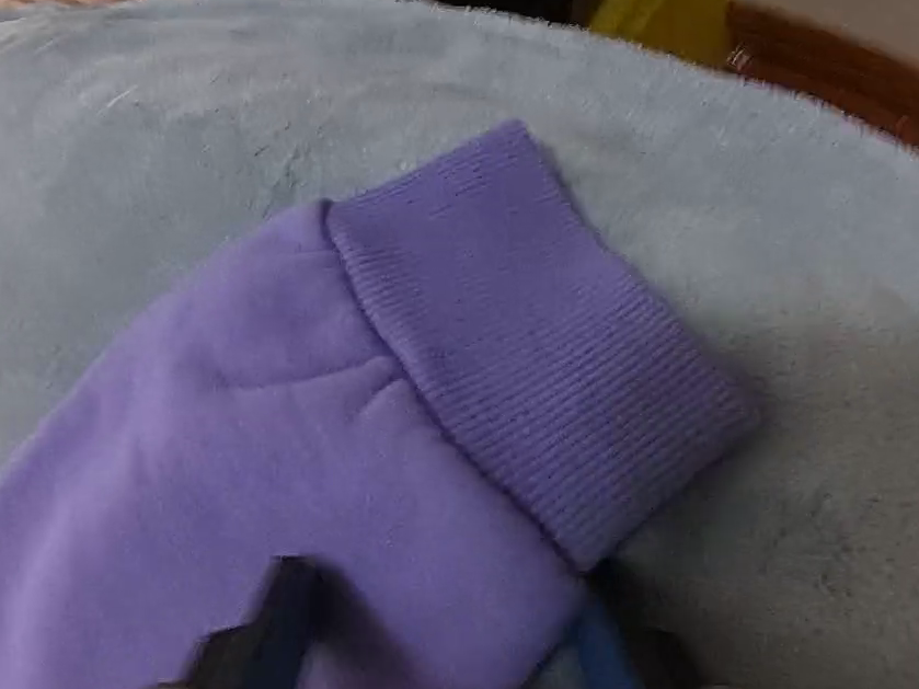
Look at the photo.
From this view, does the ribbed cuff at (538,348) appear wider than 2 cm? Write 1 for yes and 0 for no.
1
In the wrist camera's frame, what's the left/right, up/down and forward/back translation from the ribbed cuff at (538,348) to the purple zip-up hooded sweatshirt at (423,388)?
left by 2.0 cm, down by 0.7 cm, forward by 0.3 cm
